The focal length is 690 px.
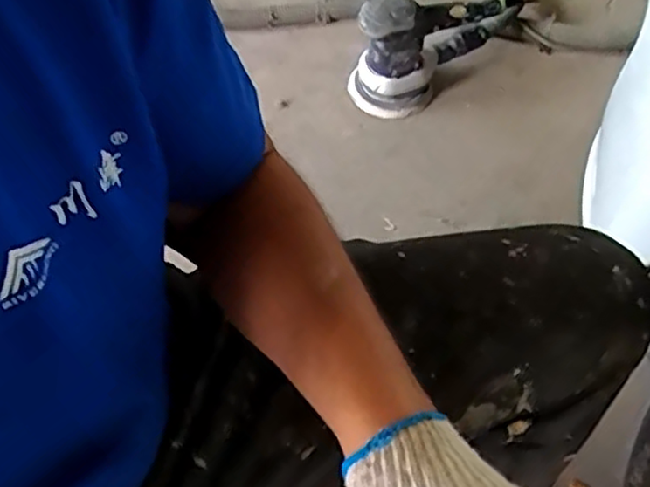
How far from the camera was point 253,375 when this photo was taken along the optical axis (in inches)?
18.41

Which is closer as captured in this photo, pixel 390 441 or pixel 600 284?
pixel 390 441

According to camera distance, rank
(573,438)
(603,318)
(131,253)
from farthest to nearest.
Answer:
(573,438), (603,318), (131,253)

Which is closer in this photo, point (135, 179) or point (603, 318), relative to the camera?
point (135, 179)

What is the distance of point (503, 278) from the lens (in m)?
0.457

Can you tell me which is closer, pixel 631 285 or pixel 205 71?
pixel 205 71

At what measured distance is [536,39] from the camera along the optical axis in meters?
1.221

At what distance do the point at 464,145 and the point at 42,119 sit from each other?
94.8 cm

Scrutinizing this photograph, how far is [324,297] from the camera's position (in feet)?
1.095

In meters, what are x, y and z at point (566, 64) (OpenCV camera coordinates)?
(0.422, -0.313, 1.202)

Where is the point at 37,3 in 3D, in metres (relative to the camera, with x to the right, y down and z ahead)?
(-0.097, -0.081, 0.235)

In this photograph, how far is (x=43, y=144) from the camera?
0.861 feet

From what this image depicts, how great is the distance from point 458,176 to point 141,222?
2.734ft

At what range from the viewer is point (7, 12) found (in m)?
0.230

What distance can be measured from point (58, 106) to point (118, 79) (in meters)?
0.025

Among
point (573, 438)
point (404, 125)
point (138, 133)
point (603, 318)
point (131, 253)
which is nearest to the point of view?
point (138, 133)

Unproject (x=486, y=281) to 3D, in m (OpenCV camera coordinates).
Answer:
(0.108, 0.026, 0.459)

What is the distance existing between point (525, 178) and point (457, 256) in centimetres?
70.3

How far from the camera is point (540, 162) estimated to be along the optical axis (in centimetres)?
116.4

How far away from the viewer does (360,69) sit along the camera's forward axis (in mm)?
1147

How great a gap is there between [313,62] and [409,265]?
828 mm

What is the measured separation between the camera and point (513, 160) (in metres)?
1.164
